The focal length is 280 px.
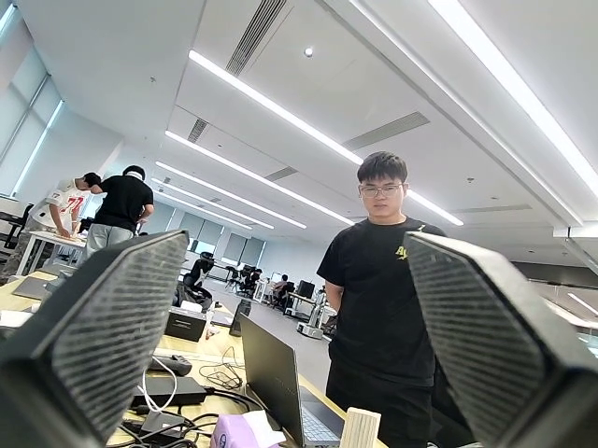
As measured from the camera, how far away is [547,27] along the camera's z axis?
5.284 feet

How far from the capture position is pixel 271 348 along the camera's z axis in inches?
30.24

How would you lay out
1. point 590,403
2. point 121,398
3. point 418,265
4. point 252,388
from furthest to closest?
point 252,388 → point 418,265 → point 121,398 → point 590,403

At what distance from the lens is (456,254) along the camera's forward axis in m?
0.07

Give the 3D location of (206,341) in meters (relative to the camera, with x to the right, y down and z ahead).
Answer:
(-0.424, 0.504, 1.307)

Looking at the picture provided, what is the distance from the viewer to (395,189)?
1.06 metres

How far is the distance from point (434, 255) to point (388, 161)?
1.05 m

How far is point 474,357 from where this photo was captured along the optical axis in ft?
0.21

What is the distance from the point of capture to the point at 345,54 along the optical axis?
212.5 cm

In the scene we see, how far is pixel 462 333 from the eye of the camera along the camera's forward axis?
0.07 meters

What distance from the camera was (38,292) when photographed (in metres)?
1.21

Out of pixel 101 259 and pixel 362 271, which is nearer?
pixel 101 259

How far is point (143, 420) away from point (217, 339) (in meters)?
0.83

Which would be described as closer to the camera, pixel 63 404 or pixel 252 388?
pixel 63 404

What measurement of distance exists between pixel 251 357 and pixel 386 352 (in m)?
0.49

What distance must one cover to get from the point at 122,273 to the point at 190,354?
117.0 centimetres

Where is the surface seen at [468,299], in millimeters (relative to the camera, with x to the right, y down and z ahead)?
(39, 15, 64)

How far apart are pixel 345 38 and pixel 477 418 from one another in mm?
2417

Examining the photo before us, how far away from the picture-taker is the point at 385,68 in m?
2.15

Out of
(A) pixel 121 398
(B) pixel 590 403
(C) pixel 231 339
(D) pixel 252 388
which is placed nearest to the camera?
(B) pixel 590 403

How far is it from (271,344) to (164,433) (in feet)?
0.99

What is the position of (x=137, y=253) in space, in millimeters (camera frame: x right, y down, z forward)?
(-38, 5, 68)

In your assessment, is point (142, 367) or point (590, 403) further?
point (142, 367)
